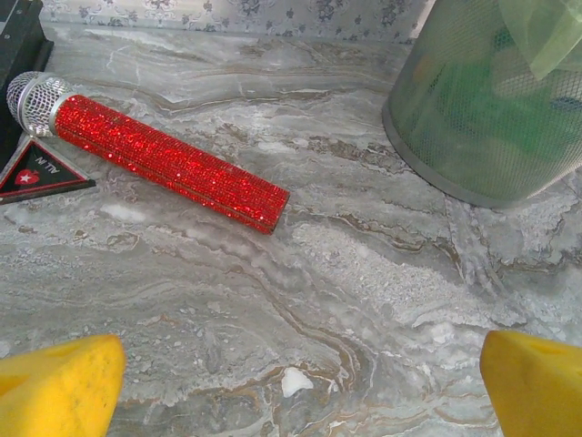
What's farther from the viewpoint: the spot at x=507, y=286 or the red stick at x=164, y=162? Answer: The spot at x=507, y=286
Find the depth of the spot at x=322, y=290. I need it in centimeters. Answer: Approx. 28.4 cm
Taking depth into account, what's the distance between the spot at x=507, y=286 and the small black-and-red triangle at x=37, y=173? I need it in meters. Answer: Approx. 0.417 m
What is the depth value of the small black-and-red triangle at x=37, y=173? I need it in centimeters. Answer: Approx. 26.7 cm
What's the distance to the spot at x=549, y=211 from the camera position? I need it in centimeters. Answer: Approx. 42.3 cm
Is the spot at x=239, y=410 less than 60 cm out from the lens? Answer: Yes
